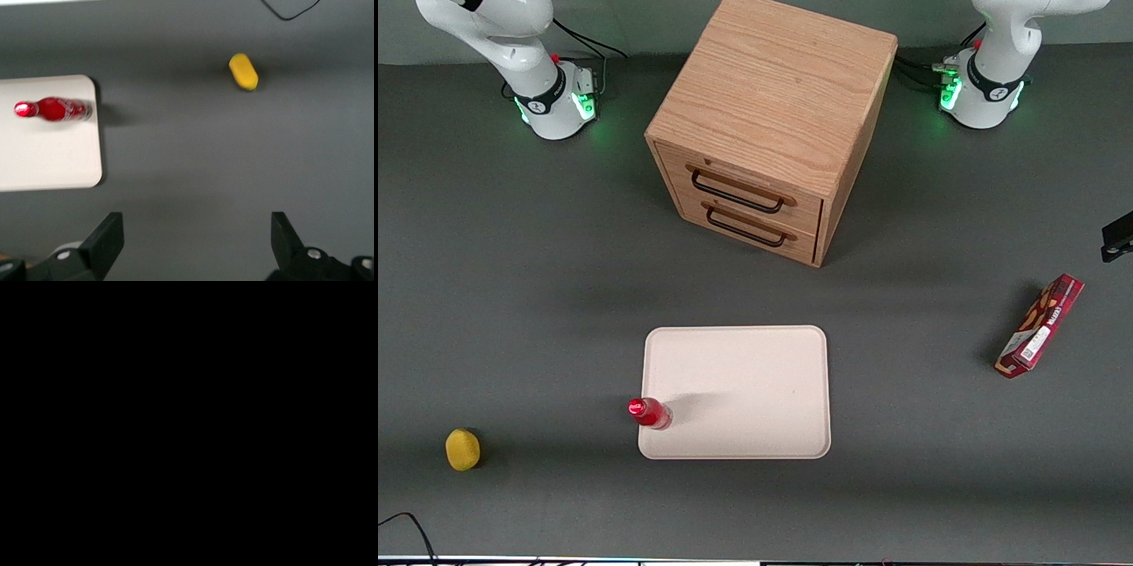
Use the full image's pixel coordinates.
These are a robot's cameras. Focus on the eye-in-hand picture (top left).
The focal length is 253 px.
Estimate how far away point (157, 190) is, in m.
0.61
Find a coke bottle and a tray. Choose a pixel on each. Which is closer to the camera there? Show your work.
Coke bottle: at (54, 109), depth ≈ 47.8 cm
Tray: at (44, 159), depth ≈ 61.1 cm
Compare the depths: 47.8 < 61.1
Closer to the camera: coke bottle
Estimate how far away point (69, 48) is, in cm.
59.6
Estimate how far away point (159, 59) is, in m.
0.59
